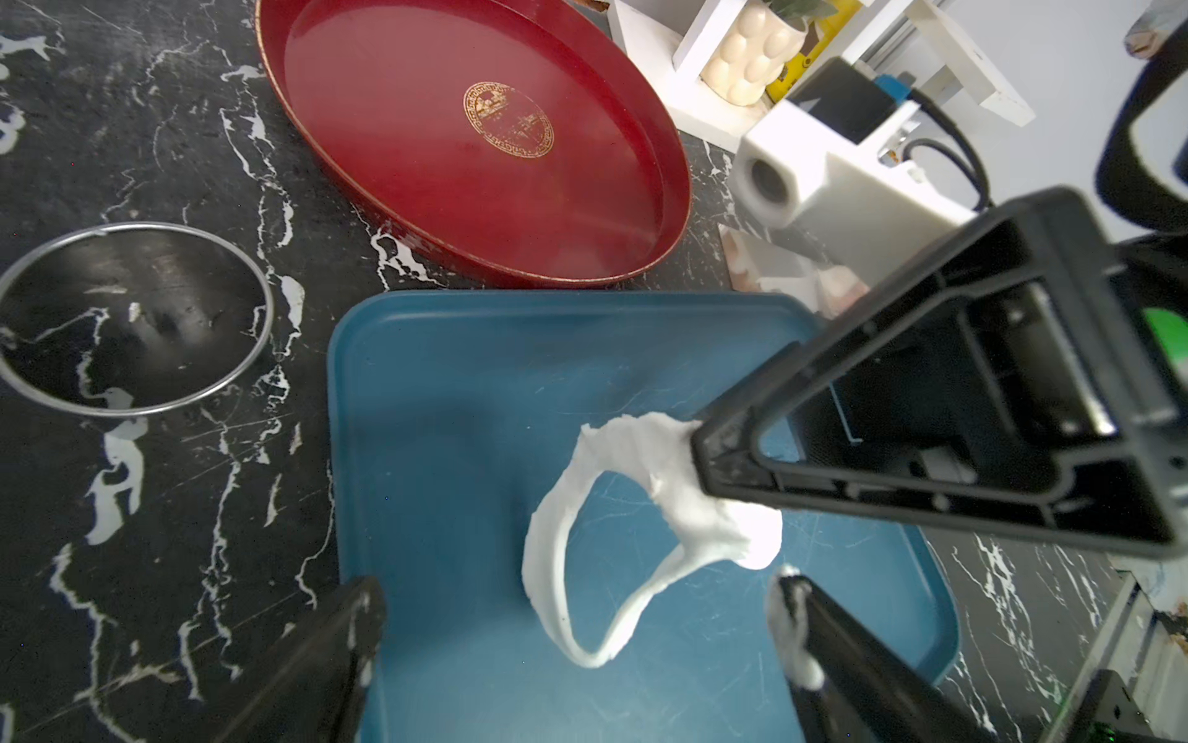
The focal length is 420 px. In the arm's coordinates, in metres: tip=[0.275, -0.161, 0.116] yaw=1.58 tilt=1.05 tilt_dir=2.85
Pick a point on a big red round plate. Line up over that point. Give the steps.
Big red round plate: pixel (484, 122)
Spot straight below the gripper: (469, 602)
Offset right in the picture ≈ -0.026 m, after correcting for the viewing angle (in raw pixels, the point is right of the landing spot)
Offset up in the picture ≈ 0.286 m
Picture right, in the arm's axes = (cos(yaw), sin(yaw)) = (cos(1.58), sin(1.58)) = (-0.009, 1.000)
Picture up, in the arm's axes = (-sin(yaw), cos(yaw)) = (-1.000, -0.009)
Move = offset right × picture right + offset up × picture up = -0.026 × (-0.009, 1.000) + 0.286 × (-1.000, -0.009) = (-0.286, -0.029) m
Target = tip + move = (0.275, -0.161) + (-0.286, -0.029) = (-0.011, -0.190) m
Length of the move = √((-0.286)² + (-0.029)²) = 0.287 m
Lined up before moving (within 0.02 m)? 0.287 ≥ 0.02, so no
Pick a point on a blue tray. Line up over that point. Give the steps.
Blue tray: pixel (472, 380)
Spot straight below the gripper: (469, 602)
Offset right in the picture ≈ -0.011 m
Offset up in the picture ≈ 0.096 m
Picture right, in the arm's axes = (cos(yaw), sin(yaw)) = (cos(1.58), sin(1.58)) = (-0.009, 1.000)
Picture up, in the arm's axes = (-sin(yaw), cos(yaw)) = (-1.000, -0.009)
Move = offset right × picture right + offset up × picture up = -0.011 × (-0.009, 1.000) + 0.096 × (-1.000, -0.009) = (-0.096, -0.012) m
Target = tip + move = (0.275, -0.161) + (-0.096, -0.012) = (0.179, -0.173) m
Length of the move = √((-0.096)² + (-0.012)²) = 0.097 m
Lined up before moving (within 0.02 m)? 0.097 ≥ 0.02, so no
